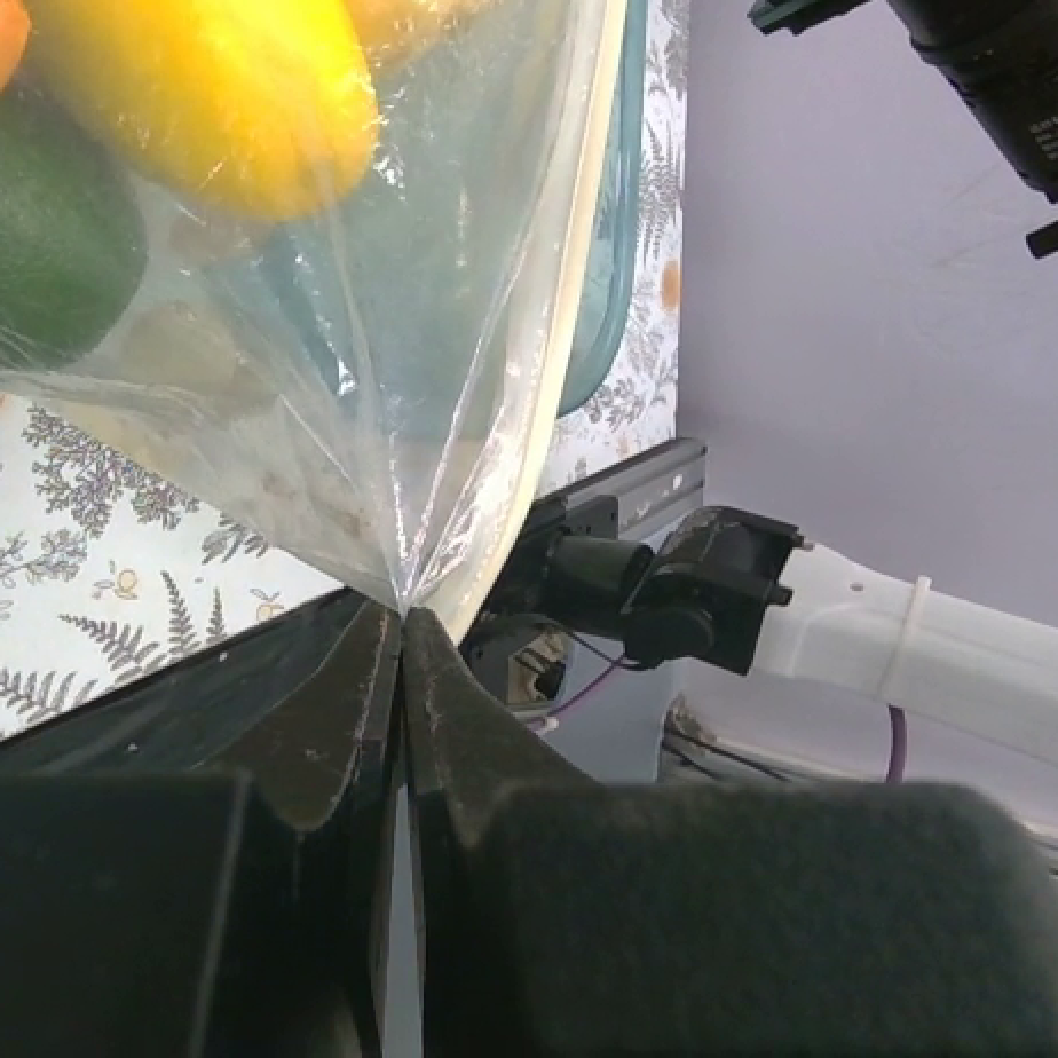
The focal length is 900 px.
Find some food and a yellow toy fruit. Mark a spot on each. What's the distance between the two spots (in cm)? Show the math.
Food: pixel (1, 234), depth ≈ 15.7 cm
Yellow toy fruit: pixel (220, 72), depth ≈ 15.4 cm
Gap in the image plane ≈ 4.8 cm
Depth gap = 15.7 - 15.4 = 0.3 cm
Straight-line distance = sqrt(gap in the image plane^2 + depth gap^2) = sqrt(4.8^2 + 0.3^2) = 4.8 cm
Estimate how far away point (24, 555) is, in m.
0.285
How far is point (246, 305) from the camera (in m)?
0.165
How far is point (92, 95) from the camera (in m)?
0.151
